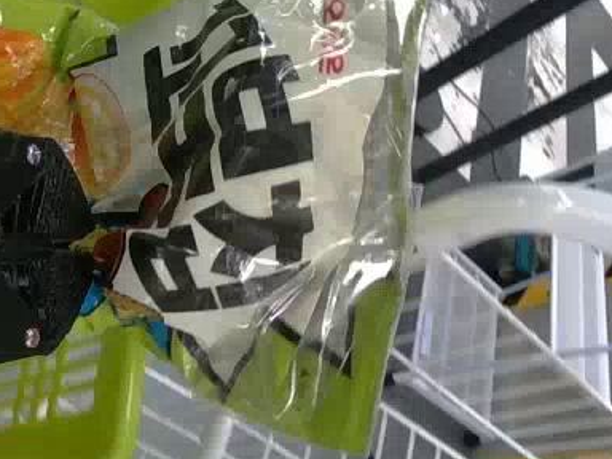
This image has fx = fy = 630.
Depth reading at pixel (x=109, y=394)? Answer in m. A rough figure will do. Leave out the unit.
0.29
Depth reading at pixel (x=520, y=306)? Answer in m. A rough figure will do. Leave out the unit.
2.06
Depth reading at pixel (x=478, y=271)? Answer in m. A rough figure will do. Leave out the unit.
2.13
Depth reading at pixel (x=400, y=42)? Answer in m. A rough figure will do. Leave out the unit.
0.19
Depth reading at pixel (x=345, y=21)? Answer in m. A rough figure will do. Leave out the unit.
0.18
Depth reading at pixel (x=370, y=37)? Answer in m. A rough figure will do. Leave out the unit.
0.18
